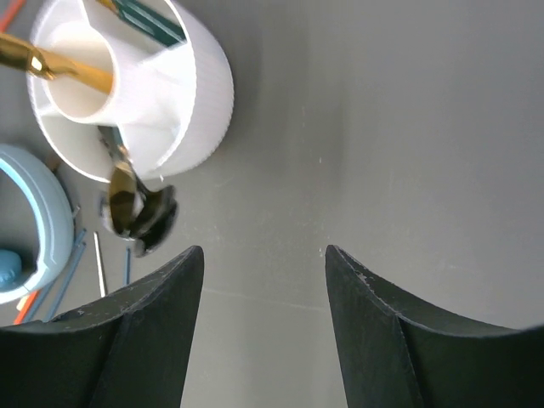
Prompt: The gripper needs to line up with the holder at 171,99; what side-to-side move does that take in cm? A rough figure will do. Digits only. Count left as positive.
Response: +8

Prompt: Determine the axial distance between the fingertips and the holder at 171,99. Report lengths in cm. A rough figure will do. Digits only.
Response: 16

